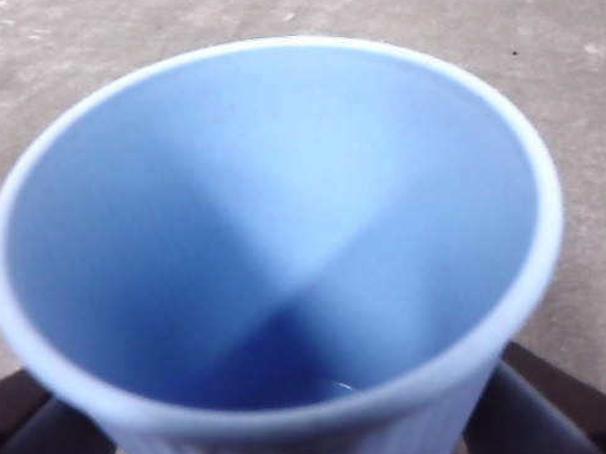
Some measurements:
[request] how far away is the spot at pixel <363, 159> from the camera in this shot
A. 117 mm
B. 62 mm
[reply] A
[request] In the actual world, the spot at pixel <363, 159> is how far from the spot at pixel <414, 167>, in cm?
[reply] 1.2 cm
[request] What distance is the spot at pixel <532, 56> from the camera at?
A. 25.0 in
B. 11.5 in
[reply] B
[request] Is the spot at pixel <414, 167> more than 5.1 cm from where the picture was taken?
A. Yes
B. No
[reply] A
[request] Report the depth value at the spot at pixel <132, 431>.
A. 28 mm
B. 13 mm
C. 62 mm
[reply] C
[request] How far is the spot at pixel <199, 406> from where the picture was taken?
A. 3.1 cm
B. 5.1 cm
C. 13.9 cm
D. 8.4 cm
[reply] C
